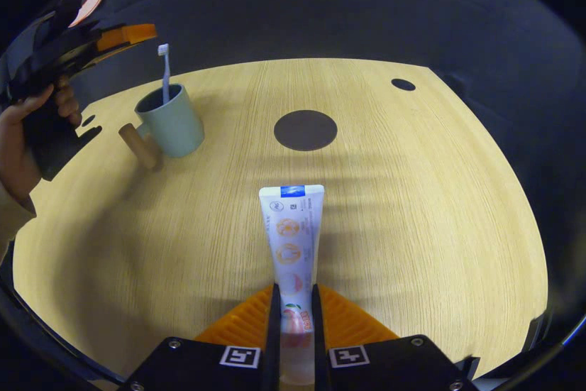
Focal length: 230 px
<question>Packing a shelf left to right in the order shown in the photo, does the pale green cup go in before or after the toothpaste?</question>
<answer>before</answer>
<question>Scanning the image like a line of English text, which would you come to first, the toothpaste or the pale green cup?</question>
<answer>the pale green cup</answer>
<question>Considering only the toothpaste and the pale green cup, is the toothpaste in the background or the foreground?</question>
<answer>the foreground</answer>
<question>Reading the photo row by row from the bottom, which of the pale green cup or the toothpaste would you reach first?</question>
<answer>the toothpaste</answer>
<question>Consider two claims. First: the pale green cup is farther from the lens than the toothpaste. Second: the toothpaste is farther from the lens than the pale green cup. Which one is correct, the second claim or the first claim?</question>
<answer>the first claim</answer>
